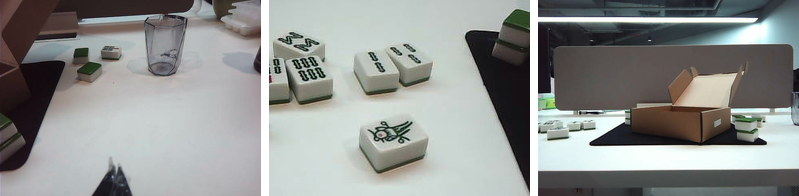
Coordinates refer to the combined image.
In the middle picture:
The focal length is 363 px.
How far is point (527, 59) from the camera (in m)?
0.412
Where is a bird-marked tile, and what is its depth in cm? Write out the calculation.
Pixel: (394, 142)
Opposite edges: (362, 152), (423, 131)
Span in the image = sqrt((423 - 362)^2 + (152 - 131)^2) = 65 px
Physical span ≈ 4.8 cm
Depth = focal length * physical span / span in the image = 363 * 4.8 / 65 = 26.8 cm
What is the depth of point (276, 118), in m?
0.307
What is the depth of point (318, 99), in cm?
32.9
